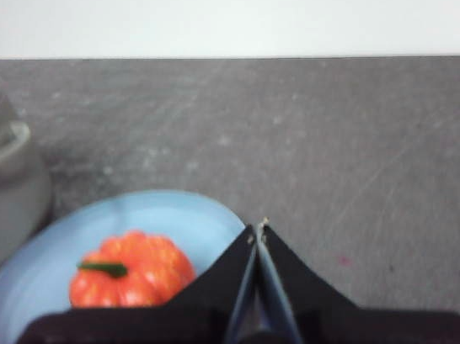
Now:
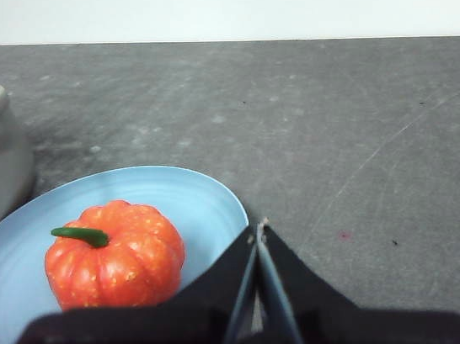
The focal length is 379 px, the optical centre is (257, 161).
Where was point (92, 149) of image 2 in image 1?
[105, 171]
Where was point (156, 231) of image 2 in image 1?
[170, 262]
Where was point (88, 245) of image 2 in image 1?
[109, 275]
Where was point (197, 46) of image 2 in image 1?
[202, 63]
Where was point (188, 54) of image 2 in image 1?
[194, 71]
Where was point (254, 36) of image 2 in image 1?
[257, 53]
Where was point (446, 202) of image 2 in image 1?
[440, 228]
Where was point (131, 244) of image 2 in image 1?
[147, 274]
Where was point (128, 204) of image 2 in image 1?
[144, 237]
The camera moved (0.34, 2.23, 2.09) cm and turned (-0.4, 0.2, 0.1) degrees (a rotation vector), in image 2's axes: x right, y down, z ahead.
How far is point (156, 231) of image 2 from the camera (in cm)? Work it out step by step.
Same point in image 1: (170, 262)
Lens distortion: small
Corrected for the turn = (170, 262) rotated by (0.4, -0.2, -0.1) degrees = (169, 259)
Disparity in y = 259 - 231 = 28 px
Pixels from centre = 259 - 161 = 98 px
Depth = (focal length × move down - pixels from centre × move ahead) / disparity = (379 × 2.23 - 98 × 2.09) / 28 = (845.17 - 204.82) / 28 = 640.35 / 28 = 22.9 cm
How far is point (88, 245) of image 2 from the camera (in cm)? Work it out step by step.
Same point in image 1: (109, 275)
Lens distortion: small
Corrected for the turn = (109, 275) rotated by (0.4, -0.2, -0.1) degrees = (108, 273)
Disparity in y = 273 - 245 = 28 px
Pixels from centre = 273 - 161 = 112 px
Depth = (focal length × move down - pixels from centre × move ahead) / disparity = (379 × 2.23 - 112 × 2.09) / 28 = (845.17 - 234.08) / 28 = 611.09 / 28 = 21.8 cm
